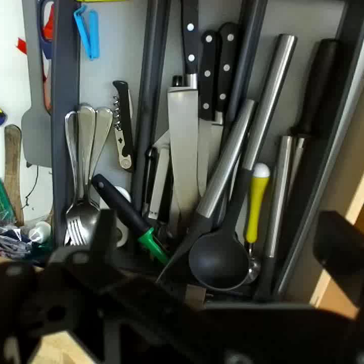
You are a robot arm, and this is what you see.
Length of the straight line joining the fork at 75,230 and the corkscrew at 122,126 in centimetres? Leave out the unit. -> 17.3
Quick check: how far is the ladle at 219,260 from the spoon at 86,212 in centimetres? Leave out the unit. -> 20.3
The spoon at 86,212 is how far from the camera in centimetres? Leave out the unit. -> 53.7
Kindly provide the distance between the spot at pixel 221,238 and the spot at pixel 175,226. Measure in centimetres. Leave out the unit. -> 6.6
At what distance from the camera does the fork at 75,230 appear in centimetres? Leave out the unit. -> 54.0
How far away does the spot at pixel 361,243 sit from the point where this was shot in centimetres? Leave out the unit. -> 13.4
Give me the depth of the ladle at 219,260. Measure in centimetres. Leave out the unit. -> 52.0
